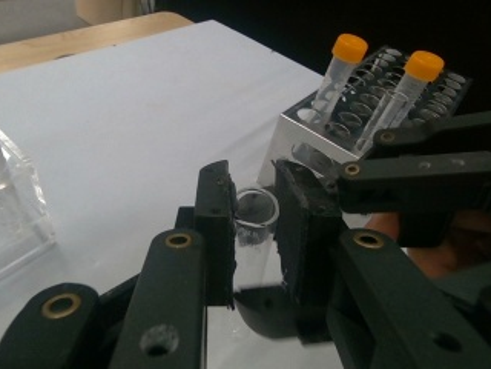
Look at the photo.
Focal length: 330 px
Suppose I mirror this picture across its vertical axis. Would the cap located at column 424, row 65 then appear on the right or left? Answer: left
Pushing the cap located at column 424, row 65 rightward: does that bring it nearer the image centre? Answer: no
